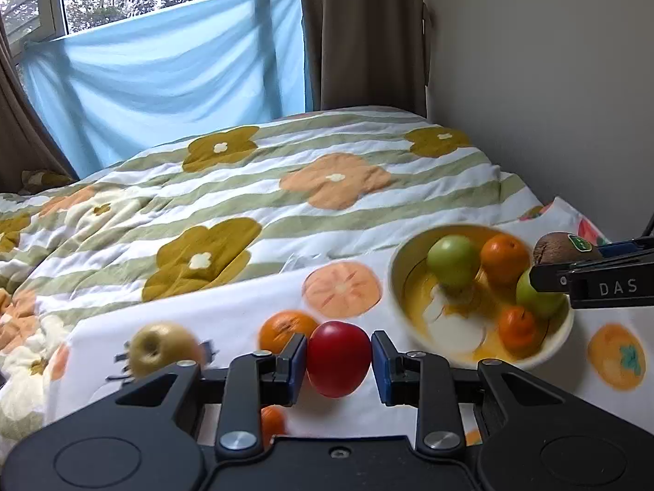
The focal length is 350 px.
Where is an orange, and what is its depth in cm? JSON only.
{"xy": [282, 325], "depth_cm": 27.9}
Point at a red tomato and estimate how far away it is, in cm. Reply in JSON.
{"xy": [339, 350], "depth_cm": 13.8}
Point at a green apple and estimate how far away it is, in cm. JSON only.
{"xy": [453, 260], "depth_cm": 32.8}
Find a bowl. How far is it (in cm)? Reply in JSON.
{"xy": [409, 278], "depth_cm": 36.3}
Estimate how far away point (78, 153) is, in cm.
120.9
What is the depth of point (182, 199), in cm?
88.9
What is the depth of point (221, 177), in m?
0.939
